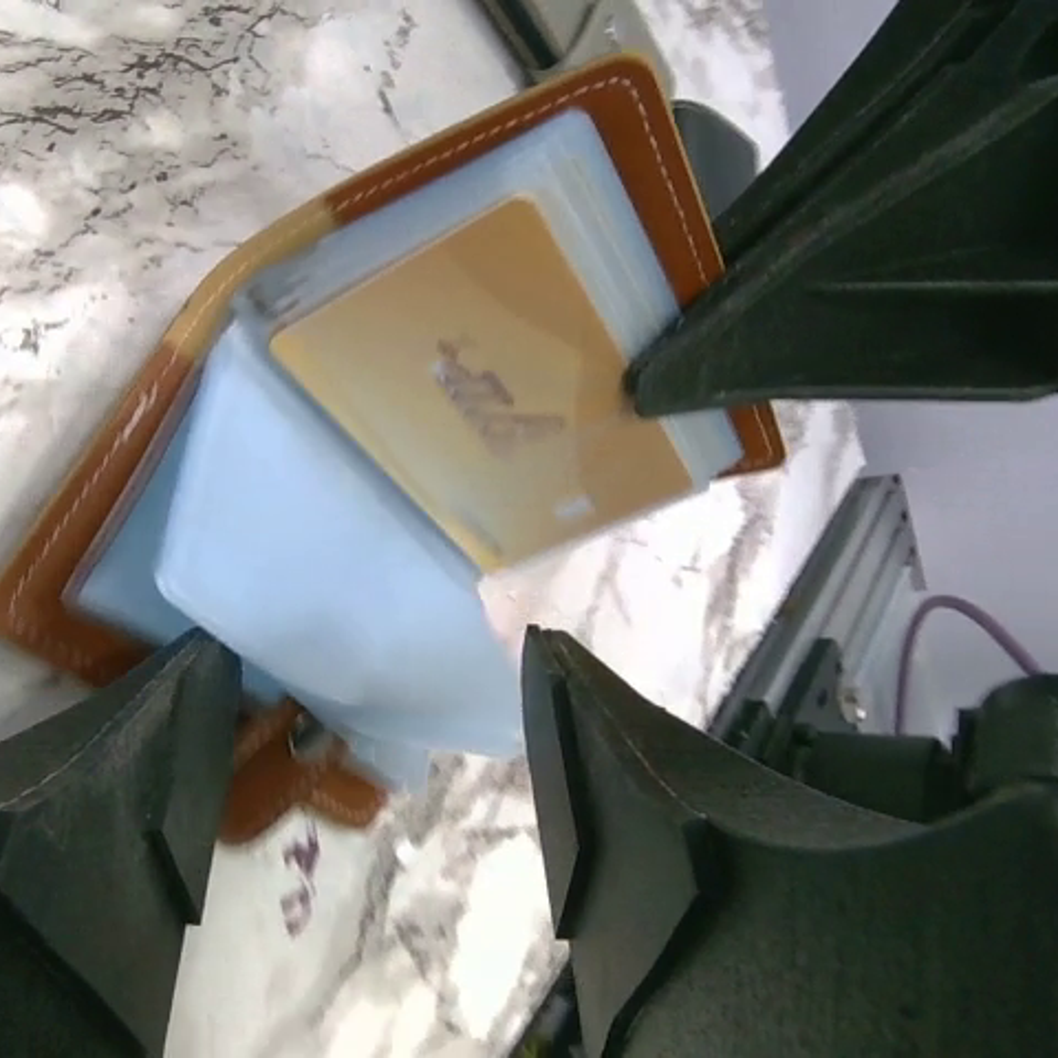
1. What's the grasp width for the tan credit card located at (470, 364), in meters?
0.051 meters
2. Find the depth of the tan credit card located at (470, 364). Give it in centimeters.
16.4 centimeters
